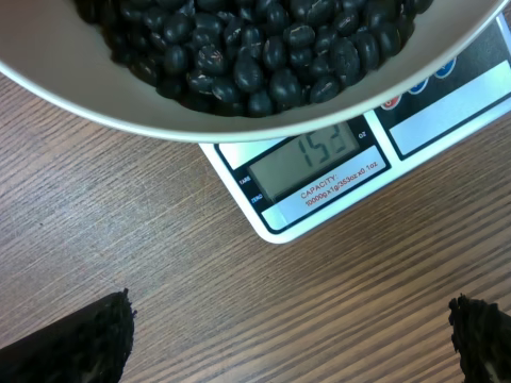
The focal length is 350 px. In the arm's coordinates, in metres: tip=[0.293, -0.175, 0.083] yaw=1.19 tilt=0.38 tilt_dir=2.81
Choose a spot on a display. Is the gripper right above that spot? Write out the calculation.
Display: pixel (296, 163)
Going straight down, the gripper lands at: (303, 240)
Offset right in the image: about -0.004 m
Offset up in the image: about 0.042 m
Image right, in the arm's axes = (cos(yaw), sin(yaw)) = (cos(1.19), sin(1.19)) = (0.372, 0.928)
Image up, in the arm's axes = (-sin(yaw), cos(yaw)) = (-0.928, 0.372)
Move = offset right * image right + offset up * image up = -0.004 * (0.372, 0.928) + 0.042 * (-0.928, 0.372) = (-0.040, 0.012) m
New position = tip + move = (0.293, -0.175) + (-0.040, 0.012) = (0.253, -0.163) m
Length of the move = sqrt((-0.040)^2 + 0.012^2) = 0.042 m
Lined up (within 0.02 m)? 0.042 >= 0.02, so no
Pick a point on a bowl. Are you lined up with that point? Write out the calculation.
Bowl: pixel (29, 35)
Going straight down, the gripper lands at: (303, 240)
Offset right in the image: about -0.096 m
Offset up in the image: about 0.086 m
Image right, in the arm's axes = (cos(yaw), sin(yaw)) = (cos(1.19), sin(1.19)) = (0.372, 0.928)
Image up, in the arm's axes = (-sin(yaw), cos(yaw)) = (-0.928, 0.372)
Move = offset right * image right + offset up * image up = -0.096 * (0.372, 0.928) + 0.086 * (-0.928, 0.372) = (-0.116, -0.057) m
New position = tip + move = (0.293, -0.175) + (-0.116, -0.057) = (0.177, -0.232) m
Length of the move = sqrt((-0.116)^2 + (-0.057)^2) = 0.129 m
Lined up (within 0.02 m)? 0.129 >= 0.02, so no
